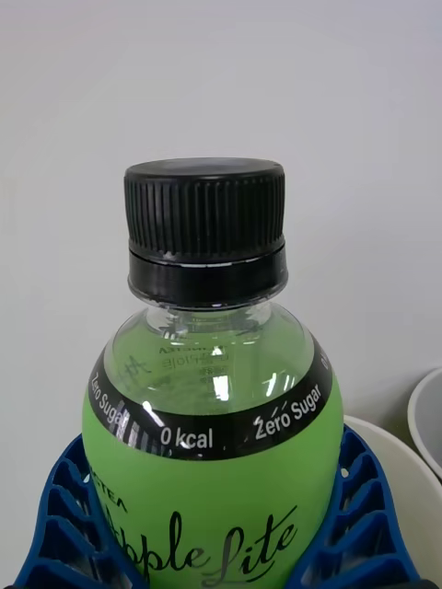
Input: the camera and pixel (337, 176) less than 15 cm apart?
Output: no
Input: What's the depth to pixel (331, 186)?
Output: about 31.9 cm
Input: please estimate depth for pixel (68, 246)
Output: about 30.7 cm
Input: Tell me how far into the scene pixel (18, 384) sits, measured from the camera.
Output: about 33.8 cm
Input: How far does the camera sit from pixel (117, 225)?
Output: about 30.6 cm
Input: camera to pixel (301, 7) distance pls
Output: about 27.4 cm
